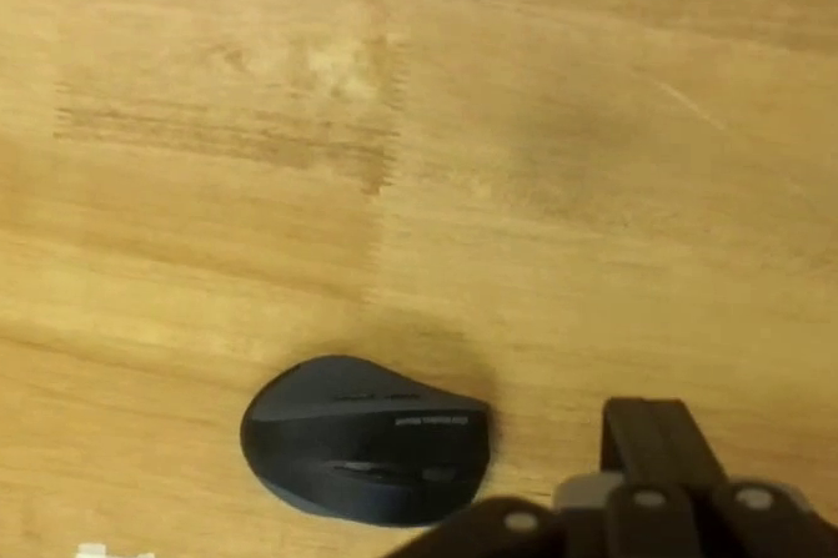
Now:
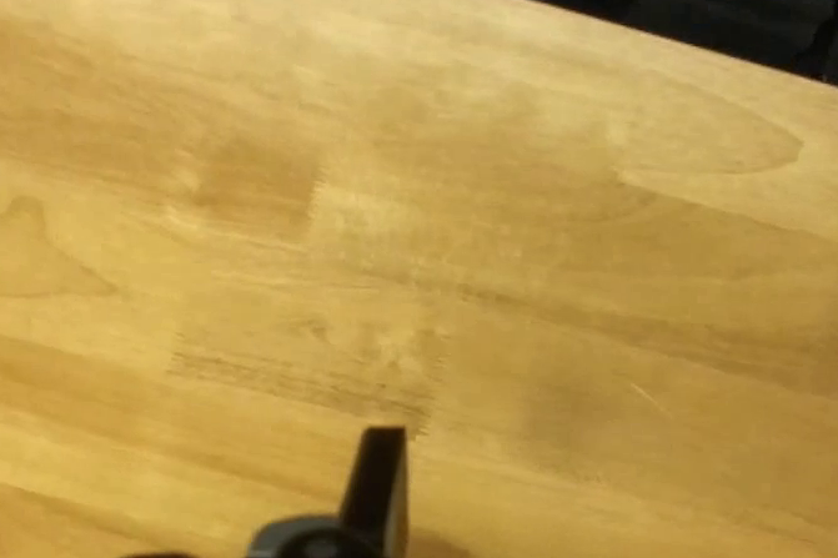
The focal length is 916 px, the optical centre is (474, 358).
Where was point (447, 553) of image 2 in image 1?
[433, 338]
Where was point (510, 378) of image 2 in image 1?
[494, 95]
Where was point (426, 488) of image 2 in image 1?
[400, 257]
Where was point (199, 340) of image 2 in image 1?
[85, 87]
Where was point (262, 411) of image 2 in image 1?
[181, 174]
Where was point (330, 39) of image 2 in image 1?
out of view
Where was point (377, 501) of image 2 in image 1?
on the gripper
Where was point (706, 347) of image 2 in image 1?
[764, 18]
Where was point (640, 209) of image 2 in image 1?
out of view
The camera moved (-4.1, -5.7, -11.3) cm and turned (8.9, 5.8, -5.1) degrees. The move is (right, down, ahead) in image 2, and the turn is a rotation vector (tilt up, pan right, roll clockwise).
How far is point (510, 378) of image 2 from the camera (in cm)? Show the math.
Match in image 1: (494, 95)
Lens distortion: small
With the camera's turn undone = (494, 95) rotated by (-8.9, -5.8, 5.1) degrees = (418, 242)
Shift in y = 242 - 378 = -136 px
Pixels from centre = 242 - 358 = -116 px
Depth = (focal length * move down - pixels from centre * move ahead) / shift = (916 * (-5.7) - (-116) * (-11.3)) / (-136) = (-5221.2 - 1310.8) / (-136) = -6532 / (-136) = 48.0 cm
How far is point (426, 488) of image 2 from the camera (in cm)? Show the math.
Match in image 1: (400, 257)
Lens distortion: small
With the camera's turn undone = (400, 257) rotated by (-8.9, -5.8, 5.1) degrees = (309, 389)
Shift in x = 309 - 426 = -117 px
Pixels from centre = 309 - 474 = -165 px
Depth = (focal length * move right - pixels from centre * move ahead) / shift = (916 * (-4.1) - (-165) * (-11.3)) / (-117) = (-3755.6 - 1864.5) / (-117) = -5620.1 / (-117) = 48.0 cm
